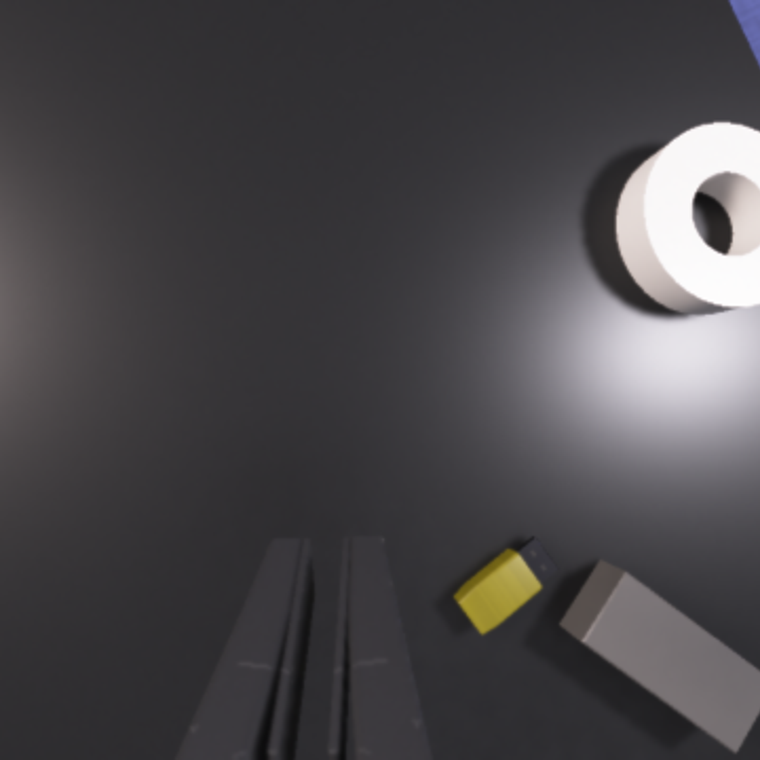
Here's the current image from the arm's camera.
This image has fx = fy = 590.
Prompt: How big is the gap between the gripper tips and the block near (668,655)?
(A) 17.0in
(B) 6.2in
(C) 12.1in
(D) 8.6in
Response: B

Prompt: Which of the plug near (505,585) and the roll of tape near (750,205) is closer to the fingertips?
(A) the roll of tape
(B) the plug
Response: B

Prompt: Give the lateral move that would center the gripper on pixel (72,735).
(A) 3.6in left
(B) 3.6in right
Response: A

